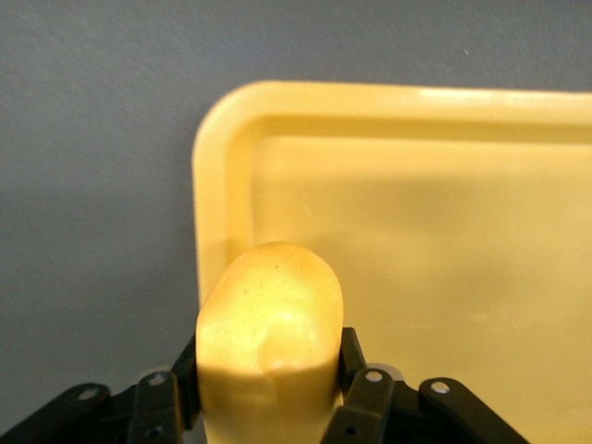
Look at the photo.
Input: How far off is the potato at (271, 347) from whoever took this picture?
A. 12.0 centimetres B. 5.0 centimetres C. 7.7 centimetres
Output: A. 12.0 centimetres
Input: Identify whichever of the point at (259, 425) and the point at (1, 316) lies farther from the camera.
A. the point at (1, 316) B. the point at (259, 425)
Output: A. the point at (1, 316)
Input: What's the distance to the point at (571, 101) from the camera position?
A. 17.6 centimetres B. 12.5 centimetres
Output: A. 17.6 centimetres
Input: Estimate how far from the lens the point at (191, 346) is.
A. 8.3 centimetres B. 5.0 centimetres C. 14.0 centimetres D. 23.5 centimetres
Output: C. 14.0 centimetres
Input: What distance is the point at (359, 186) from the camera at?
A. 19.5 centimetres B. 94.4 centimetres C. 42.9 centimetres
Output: A. 19.5 centimetres
